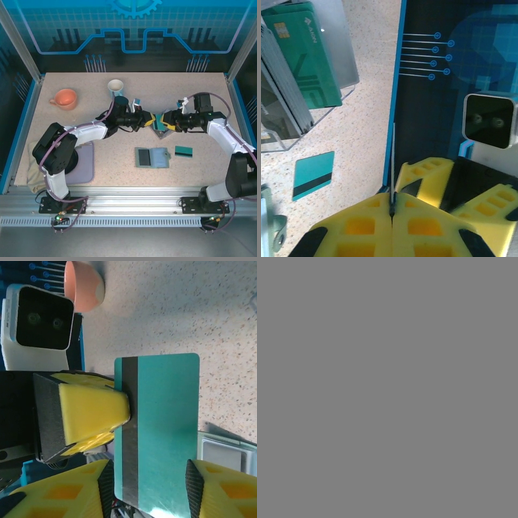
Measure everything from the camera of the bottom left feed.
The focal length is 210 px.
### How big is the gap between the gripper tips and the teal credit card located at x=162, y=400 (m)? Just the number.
0.034

